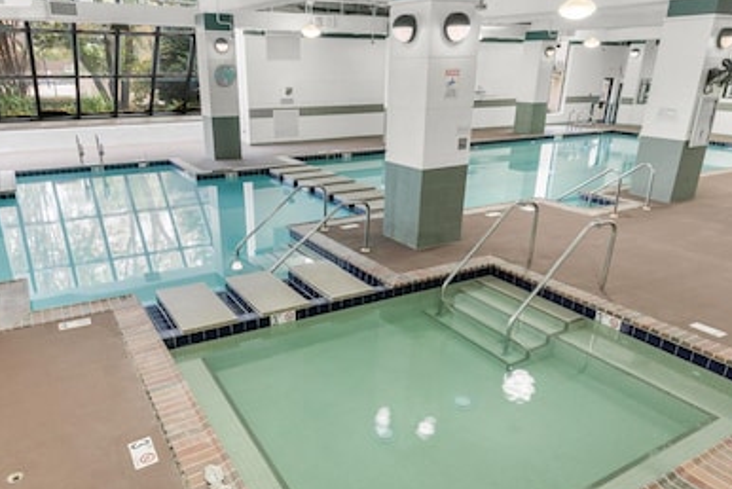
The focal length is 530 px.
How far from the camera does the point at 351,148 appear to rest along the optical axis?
533 inches

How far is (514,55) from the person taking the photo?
58.3ft

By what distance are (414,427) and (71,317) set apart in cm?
280

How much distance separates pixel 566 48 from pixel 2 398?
65.7ft

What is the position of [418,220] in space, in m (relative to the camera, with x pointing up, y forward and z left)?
(0.26, 6.23, -0.58)

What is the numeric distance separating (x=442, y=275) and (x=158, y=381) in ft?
10.3

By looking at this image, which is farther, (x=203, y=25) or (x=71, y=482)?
(x=203, y=25)

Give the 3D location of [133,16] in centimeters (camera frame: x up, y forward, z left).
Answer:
(488, 1150, 502)

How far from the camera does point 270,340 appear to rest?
460 centimetres

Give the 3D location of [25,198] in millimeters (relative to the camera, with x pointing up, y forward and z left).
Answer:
(807, 9123, 6019)

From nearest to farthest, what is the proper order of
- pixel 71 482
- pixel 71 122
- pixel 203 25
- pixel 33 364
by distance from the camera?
1. pixel 71 482
2. pixel 33 364
3. pixel 203 25
4. pixel 71 122

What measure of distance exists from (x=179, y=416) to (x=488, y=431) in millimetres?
2005

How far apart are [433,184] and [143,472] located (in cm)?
443

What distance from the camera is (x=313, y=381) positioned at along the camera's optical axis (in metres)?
4.07

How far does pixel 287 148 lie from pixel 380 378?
1021 centimetres

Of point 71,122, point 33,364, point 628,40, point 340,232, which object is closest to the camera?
point 33,364

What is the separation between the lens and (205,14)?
35.3 feet

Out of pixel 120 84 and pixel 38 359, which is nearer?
pixel 38 359

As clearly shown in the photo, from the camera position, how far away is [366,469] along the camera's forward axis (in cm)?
318

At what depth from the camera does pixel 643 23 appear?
1490 cm

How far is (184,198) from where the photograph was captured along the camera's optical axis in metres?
9.39

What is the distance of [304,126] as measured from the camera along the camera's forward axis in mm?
14608

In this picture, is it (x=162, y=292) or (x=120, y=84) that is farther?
(x=120, y=84)
